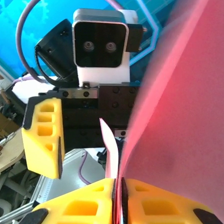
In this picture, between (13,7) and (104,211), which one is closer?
(104,211)

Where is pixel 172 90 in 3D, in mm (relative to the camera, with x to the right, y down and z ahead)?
(45, -16, 144)

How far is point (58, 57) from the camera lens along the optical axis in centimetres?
23.7

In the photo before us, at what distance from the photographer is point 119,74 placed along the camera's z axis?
0.614 ft

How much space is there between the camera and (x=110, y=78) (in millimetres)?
189

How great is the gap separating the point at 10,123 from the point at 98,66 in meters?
4.897

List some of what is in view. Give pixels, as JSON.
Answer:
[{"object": "sheet", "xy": [206, 113]}]

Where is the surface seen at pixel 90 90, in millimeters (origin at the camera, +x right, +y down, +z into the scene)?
(-20, -21, 188)

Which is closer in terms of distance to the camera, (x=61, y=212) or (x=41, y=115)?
(x=61, y=212)

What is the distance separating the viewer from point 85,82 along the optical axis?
0.190 m

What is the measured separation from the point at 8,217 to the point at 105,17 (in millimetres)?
939

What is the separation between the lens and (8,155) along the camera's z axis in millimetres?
1646

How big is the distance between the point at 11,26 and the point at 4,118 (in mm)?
4383

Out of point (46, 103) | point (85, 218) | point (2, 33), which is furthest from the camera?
point (2, 33)

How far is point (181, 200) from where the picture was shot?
0.067 meters

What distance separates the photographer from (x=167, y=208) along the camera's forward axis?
0.069 metres

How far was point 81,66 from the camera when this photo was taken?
0.582 feet

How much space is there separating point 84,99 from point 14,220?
0.857 metres
